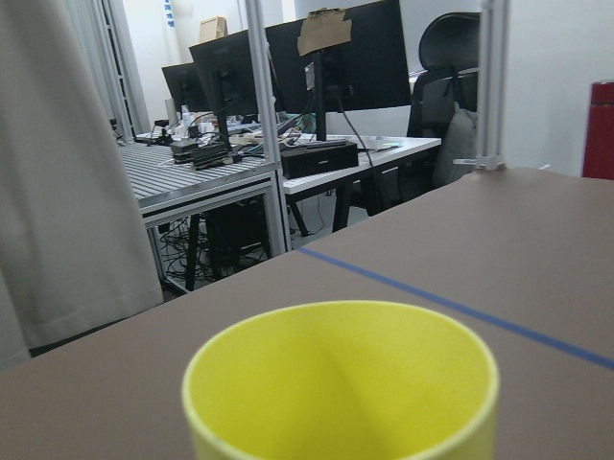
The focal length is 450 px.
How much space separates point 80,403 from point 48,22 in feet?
1.86

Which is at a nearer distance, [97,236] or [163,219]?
[97,236]

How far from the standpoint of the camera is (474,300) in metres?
0.38

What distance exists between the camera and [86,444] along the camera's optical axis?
287 mm

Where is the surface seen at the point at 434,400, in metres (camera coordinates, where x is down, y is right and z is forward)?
(0.049, 0.037, 0.130)

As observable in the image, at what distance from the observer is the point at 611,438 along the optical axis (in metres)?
0.23

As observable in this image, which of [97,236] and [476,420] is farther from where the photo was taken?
[97,236]

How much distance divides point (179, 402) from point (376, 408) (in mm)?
211

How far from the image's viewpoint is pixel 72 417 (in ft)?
1.03

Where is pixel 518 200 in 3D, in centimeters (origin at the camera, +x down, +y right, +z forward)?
(-4.3, 29.1, 61.3)

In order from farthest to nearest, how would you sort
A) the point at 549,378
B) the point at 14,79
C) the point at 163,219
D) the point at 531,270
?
the point at 163,219 > the point at 14,79 > the point at 531,270 > the point at 549,378

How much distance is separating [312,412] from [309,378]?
0.040 ft

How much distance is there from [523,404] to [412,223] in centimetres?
34.1

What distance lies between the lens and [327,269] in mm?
489

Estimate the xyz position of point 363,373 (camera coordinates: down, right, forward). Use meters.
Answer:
(0.046, 0.018, 0.146)

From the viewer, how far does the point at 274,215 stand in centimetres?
107.7

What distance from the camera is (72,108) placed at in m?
0.69

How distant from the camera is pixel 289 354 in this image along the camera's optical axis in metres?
0.14

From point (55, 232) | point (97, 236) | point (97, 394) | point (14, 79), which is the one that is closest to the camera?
point (97, 394)

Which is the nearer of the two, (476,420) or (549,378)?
(476,420)

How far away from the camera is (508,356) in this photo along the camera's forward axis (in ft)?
1.01

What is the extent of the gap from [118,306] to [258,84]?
0.52m

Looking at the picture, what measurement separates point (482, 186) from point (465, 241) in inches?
9.31
